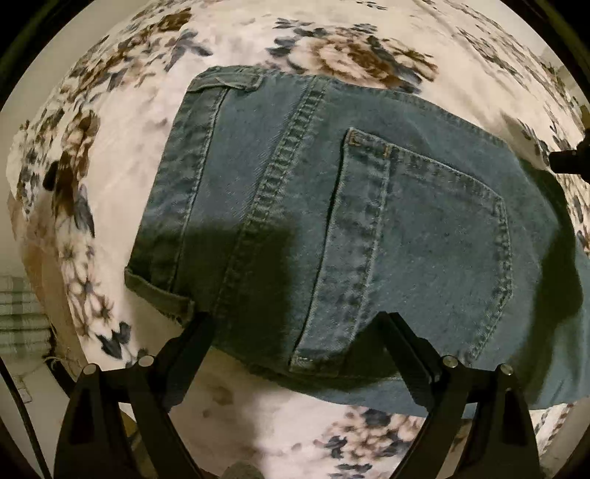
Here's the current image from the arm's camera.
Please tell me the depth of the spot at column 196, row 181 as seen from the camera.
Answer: 12.4 centimeters
